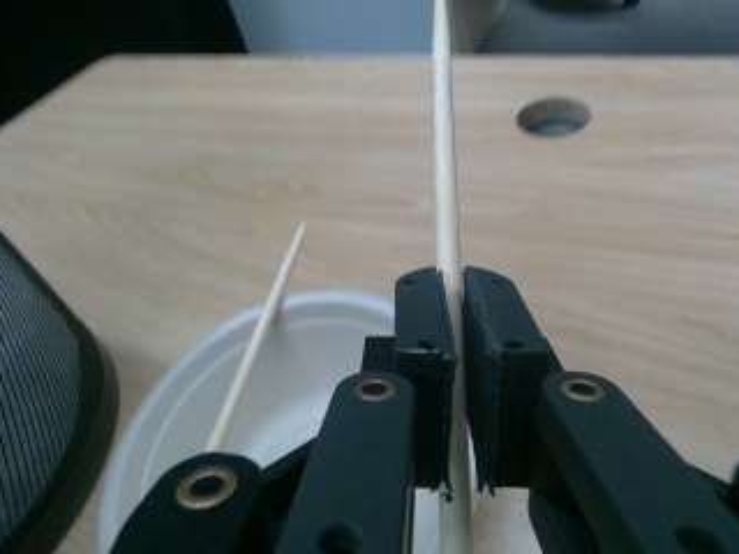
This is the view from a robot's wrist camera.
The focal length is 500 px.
Operator: From this vantage point, how far off is the bowl at (301, 347)? In centimeters, please.
Robot: 22.4
